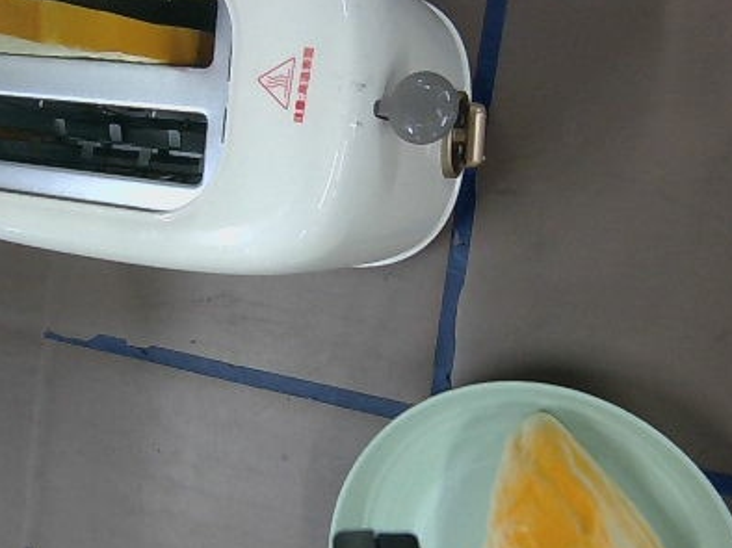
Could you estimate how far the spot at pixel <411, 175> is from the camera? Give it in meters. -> 0.342
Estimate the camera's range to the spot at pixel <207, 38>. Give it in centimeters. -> 32.1
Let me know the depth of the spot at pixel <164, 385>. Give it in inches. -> 19.7
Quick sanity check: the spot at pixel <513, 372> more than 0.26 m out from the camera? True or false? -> True
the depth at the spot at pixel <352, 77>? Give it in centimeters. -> 28.6
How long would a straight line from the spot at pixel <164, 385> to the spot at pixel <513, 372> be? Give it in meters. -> 0.202
